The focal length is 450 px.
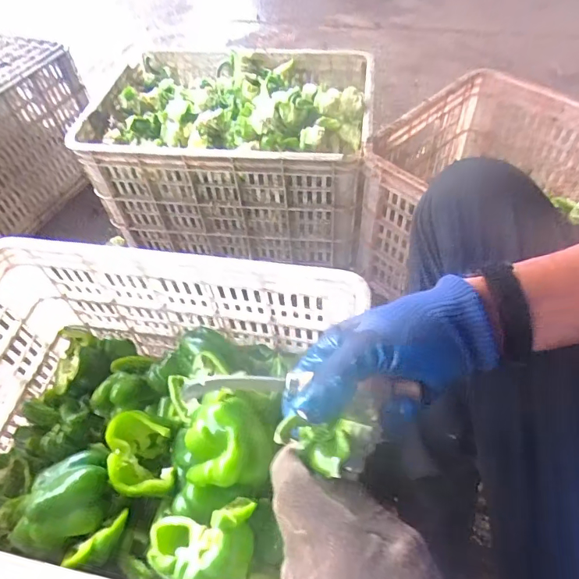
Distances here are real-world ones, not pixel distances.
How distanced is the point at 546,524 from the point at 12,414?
27.08 inches

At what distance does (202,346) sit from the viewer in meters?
0.630

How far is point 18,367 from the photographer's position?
656 millimetres

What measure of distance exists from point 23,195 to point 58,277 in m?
0.469

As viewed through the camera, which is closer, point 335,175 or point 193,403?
point 193,403

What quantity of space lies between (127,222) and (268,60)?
405 mm

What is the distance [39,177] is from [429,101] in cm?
84.2

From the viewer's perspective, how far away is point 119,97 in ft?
2.755

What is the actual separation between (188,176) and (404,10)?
0.836m

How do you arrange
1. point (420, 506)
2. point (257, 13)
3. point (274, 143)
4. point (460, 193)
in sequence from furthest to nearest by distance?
point (257, 13) > point (274, 143) > point (420, 506) > point (460, 193)

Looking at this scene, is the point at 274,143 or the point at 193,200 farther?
the point at 193,200

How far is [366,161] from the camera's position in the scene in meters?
0.656

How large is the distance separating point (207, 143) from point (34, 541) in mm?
588

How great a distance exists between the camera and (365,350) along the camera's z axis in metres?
0.292

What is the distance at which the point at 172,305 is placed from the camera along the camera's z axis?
2.085 feet

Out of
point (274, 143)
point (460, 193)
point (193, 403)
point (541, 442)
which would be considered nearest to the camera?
point (541, 442)

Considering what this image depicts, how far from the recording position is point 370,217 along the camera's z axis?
2.412 feet

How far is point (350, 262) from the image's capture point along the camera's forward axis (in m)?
0.845

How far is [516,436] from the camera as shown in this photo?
37.4 centimetres

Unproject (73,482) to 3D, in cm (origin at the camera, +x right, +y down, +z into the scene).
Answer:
(-24.6, 22.0, 51.1)

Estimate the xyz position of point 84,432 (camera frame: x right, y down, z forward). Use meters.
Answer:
(-0.281, 0.196, 0.614)

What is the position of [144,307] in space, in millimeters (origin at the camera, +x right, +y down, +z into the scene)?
(-212, 26, 654)

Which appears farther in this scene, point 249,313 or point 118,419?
point 249,313
